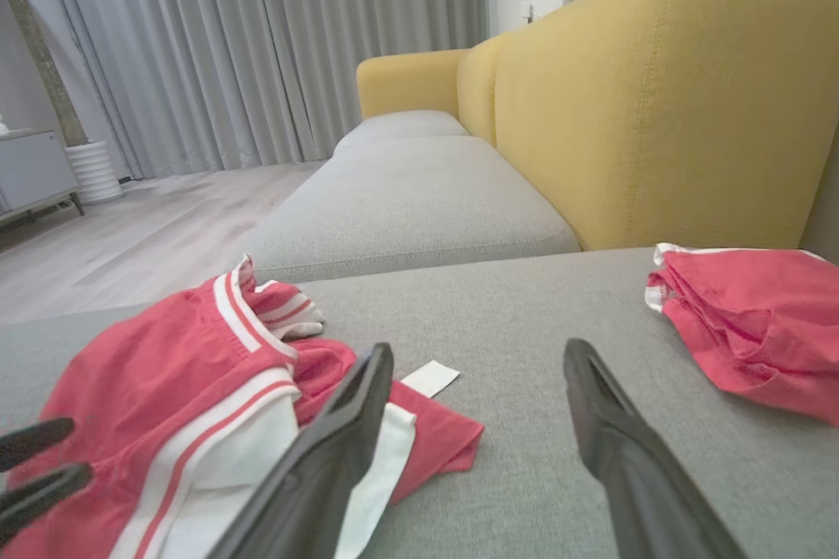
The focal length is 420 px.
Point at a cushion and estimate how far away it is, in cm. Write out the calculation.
Pixel: (413, 201)
Edges: (263, 220), (535, 190)
Apparent size = √((535 − 263)² + (220 − 190)²) = 274 px
Real size ≈ 49.9 cm
Depth = focal length × real size ÷ apparent size = 420 × 49.9 ÷ 274 = 76.5 cm
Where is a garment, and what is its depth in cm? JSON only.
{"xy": [799, 344], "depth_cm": 22.3}
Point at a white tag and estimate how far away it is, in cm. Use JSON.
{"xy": [435, 375], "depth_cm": 27.6}
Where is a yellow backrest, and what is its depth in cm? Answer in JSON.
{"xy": [668, 85], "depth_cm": 50.4}
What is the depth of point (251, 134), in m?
3.296
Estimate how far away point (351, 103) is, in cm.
328.0
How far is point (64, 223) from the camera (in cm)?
232.2
